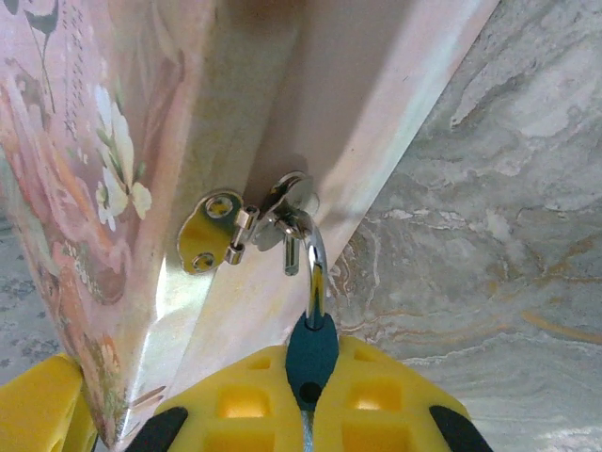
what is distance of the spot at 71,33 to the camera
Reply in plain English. I'd estimate 8.0 centimetres.
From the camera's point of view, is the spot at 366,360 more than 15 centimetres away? No.
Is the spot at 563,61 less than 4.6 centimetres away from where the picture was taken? No.
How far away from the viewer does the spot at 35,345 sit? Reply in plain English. About 59.8 centimetres from the camera.
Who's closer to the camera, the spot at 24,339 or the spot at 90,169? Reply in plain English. Going with the spot at 90,169.
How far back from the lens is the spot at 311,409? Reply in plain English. 7.3 centimetres or so.
